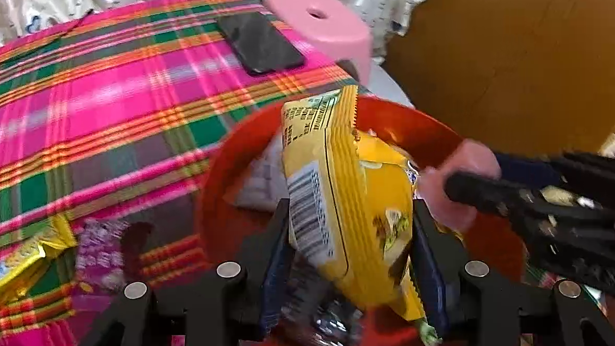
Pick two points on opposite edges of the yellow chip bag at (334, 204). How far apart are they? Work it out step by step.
Real span ≈ 4.1 cm
Edge pixels: (290, 206), (412, 201)
Span in the image = √((412 − 290)² + (206 − 201)²) = 122 px
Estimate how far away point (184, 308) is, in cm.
6.4
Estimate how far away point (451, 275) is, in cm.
7.5
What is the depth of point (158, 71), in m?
0.322
